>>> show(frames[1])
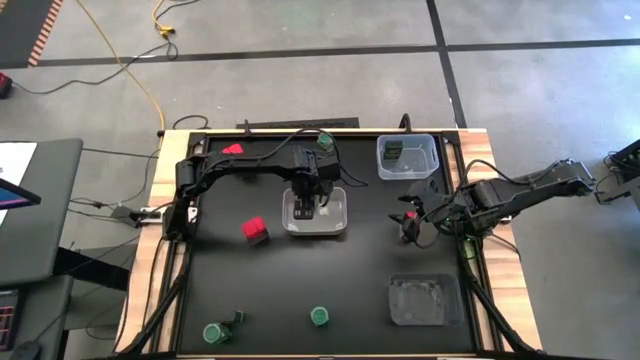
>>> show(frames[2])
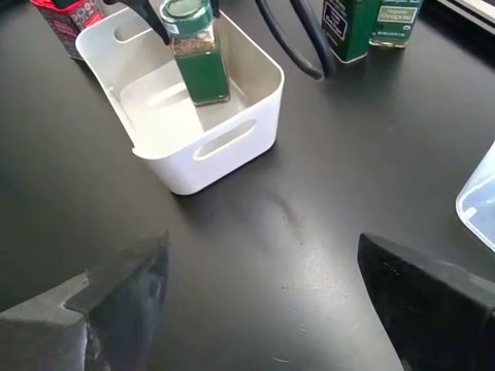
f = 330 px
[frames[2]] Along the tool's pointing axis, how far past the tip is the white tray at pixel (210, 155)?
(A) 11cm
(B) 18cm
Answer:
(B) 18cm
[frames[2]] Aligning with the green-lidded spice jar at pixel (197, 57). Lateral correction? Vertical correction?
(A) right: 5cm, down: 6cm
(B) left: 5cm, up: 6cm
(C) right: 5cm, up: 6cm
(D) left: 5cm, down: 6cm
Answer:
(B) left: 5cm, up: 6cm
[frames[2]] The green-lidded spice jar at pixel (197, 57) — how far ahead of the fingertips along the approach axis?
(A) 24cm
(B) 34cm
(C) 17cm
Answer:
(A) 24cm
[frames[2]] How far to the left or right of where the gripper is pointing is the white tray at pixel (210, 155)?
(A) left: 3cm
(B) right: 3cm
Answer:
(A) left: 3cm
